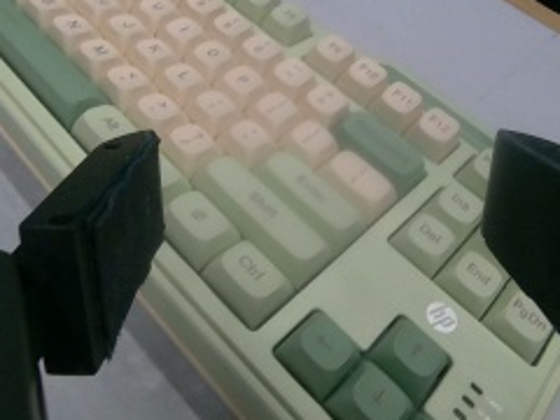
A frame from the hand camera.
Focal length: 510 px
The answer for where the long green spacebar is vertically in the image relative to the keyboard at (334, 297) is up.
the on-screen vertical direction for getting the Ctrl key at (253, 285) to the long green spacebar is up
The Ctrl key is placed, relative to the long green spacebar, to the right in this shot.
